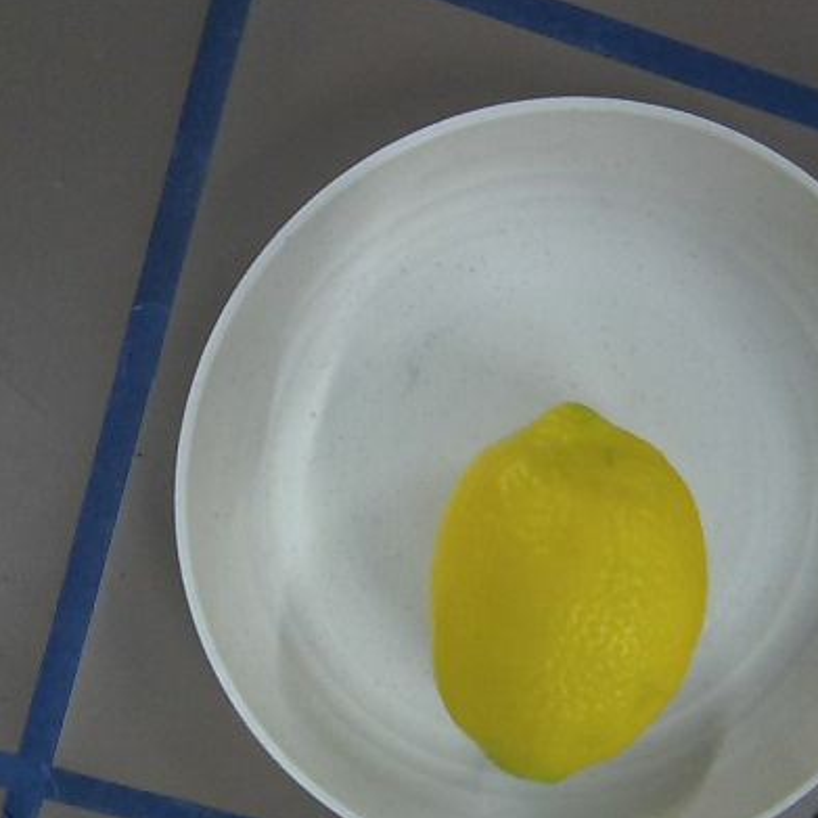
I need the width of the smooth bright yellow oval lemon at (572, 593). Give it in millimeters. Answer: Approx. 65 mm
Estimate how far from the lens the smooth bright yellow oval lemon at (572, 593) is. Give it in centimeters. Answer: Approx. 20.7 cm
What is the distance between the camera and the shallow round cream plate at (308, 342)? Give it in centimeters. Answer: Approx. 25.3 cm
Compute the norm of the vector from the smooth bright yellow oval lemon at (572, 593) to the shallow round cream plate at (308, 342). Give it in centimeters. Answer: Approx. 9.8 cm
